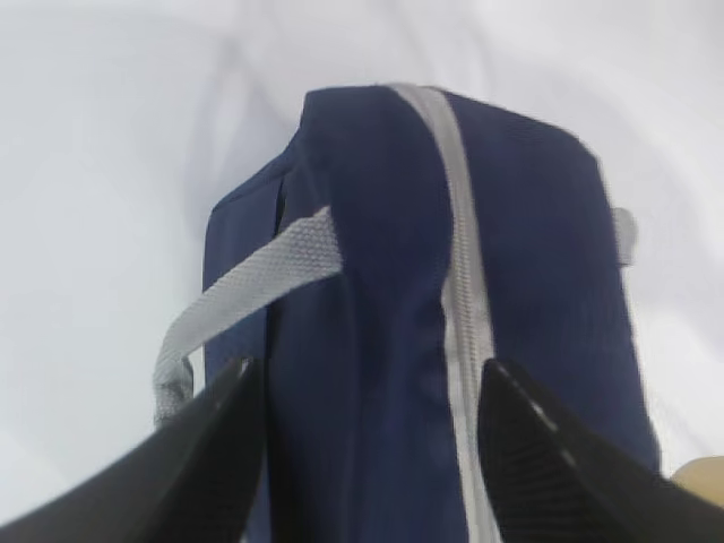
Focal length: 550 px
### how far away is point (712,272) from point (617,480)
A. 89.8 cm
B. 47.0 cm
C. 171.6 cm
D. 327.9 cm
B

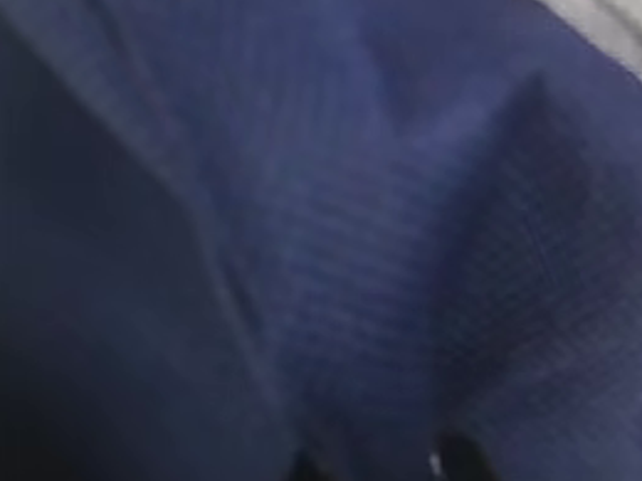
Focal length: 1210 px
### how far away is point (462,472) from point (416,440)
0.8 cm

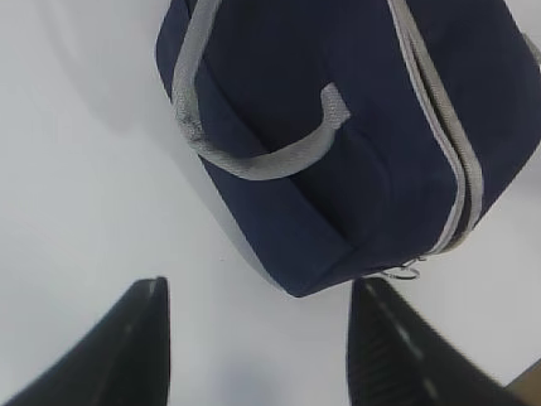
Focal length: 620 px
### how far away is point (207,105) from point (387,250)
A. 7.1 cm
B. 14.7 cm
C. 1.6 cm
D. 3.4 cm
B

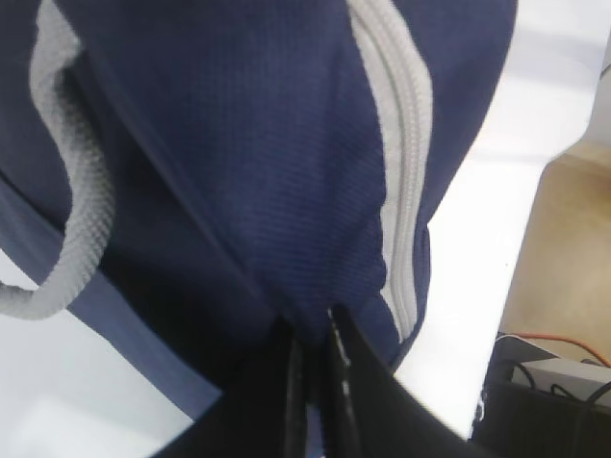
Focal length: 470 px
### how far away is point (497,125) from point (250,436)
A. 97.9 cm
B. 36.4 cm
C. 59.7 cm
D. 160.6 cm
B

